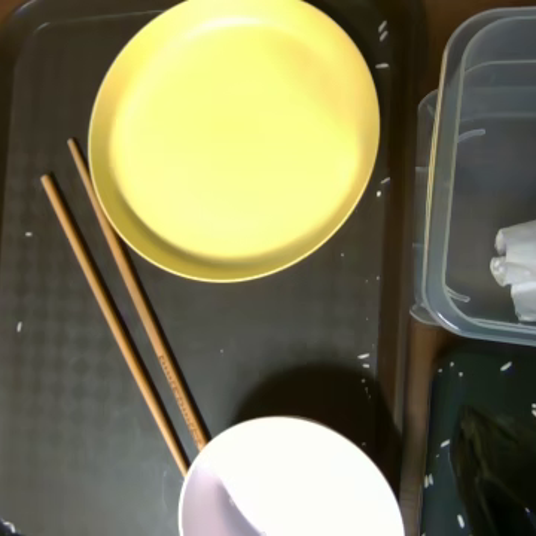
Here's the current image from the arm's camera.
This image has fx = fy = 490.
### lateral offset of the plate located at [234, 134] from the gripper fingers?
1.6 cm to the right

### depth of the plate located at [234, 134]
31.8 cm

### To aim straight at the plate located at [234, 134], how far up or down in the gripper's frame should the gripper travel?
1.8 cm up

